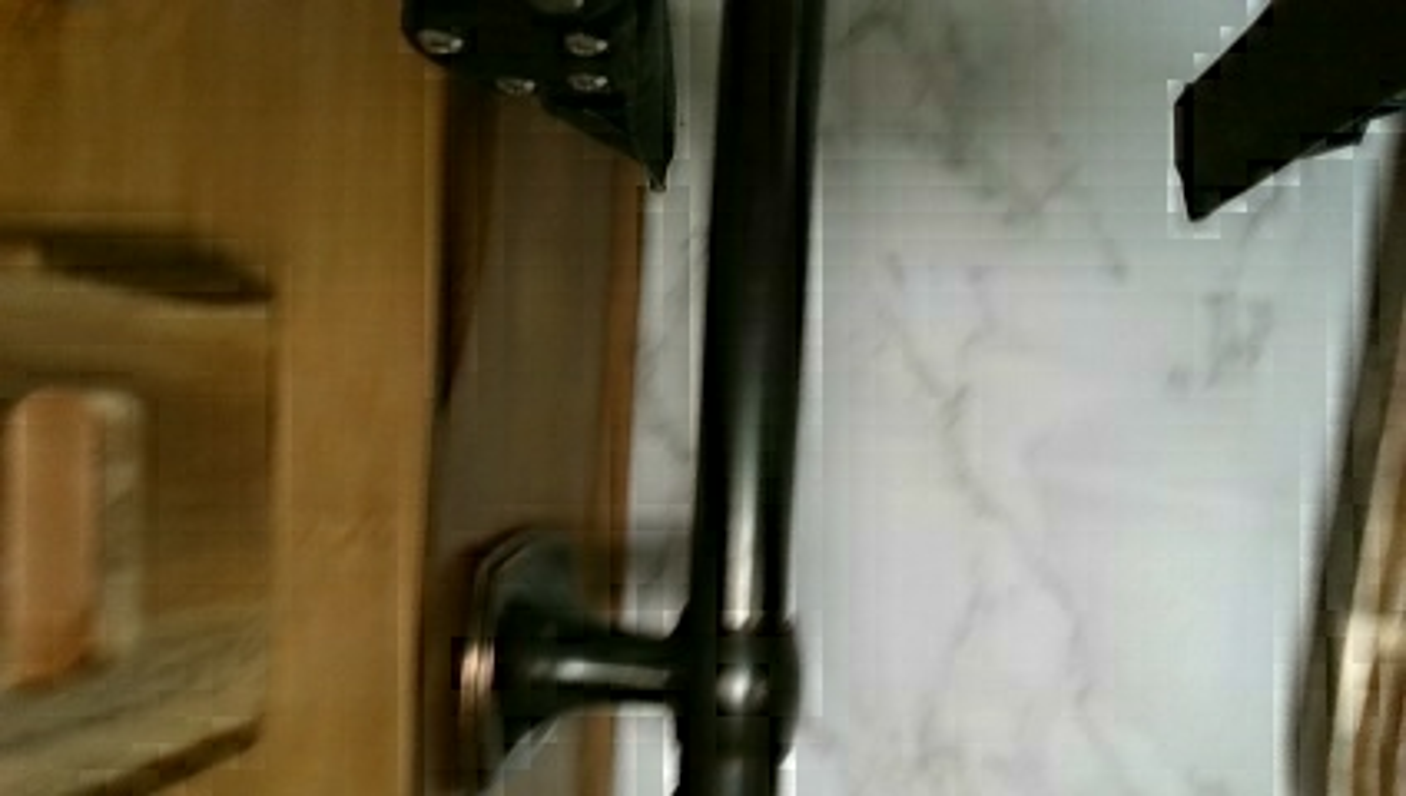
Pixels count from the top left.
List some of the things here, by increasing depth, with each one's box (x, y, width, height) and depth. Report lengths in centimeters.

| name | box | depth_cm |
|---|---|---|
| wooden drawer | [0, 0, 441, 796] | 17.3 |
| black metal handle | [458, 0, 364, 796] | 20.4 |

